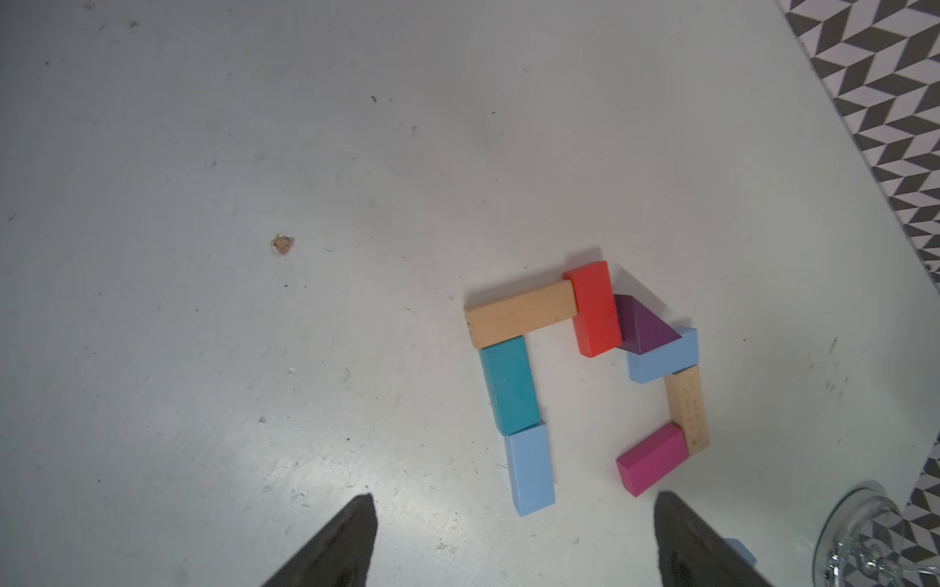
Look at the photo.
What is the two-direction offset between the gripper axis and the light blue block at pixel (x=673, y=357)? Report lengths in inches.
Shift 6.0 in right and 2.7 in down.
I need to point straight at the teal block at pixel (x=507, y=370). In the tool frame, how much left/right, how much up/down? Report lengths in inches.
Go 0.5 in right and 1.9 in down.
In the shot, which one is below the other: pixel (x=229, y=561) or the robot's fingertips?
Pixel (x=229, y=561) appears below the robot's fingertips in the shot.
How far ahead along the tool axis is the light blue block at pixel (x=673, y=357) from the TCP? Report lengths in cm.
That'd be 16.2 cm.
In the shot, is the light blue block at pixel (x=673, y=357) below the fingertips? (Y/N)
N.
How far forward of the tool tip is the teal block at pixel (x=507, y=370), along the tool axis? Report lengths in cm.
I'd say 11.9 cm.
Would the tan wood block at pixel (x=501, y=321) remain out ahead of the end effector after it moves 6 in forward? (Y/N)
N
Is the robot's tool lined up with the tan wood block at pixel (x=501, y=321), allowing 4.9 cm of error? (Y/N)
Y
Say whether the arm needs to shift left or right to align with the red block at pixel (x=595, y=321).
It's right for the red block at pixel (x=595, y=321).
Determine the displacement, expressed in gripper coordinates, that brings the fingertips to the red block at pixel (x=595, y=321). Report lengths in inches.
It's 3.1 in right, 1.2 in down and 5.9 in forward in the gripper's frame.
